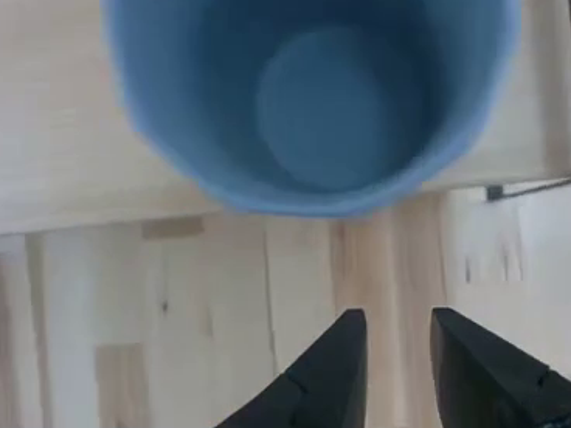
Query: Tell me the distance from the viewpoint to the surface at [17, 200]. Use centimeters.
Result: about 22.9cm
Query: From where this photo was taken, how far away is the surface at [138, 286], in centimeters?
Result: about 37.4cm
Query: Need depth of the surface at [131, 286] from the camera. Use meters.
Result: about 0.375m
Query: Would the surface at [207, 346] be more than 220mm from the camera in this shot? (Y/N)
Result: Y
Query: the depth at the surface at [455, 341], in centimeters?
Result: about 8.6cm
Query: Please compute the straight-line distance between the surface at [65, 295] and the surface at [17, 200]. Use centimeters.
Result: about 17.3cm
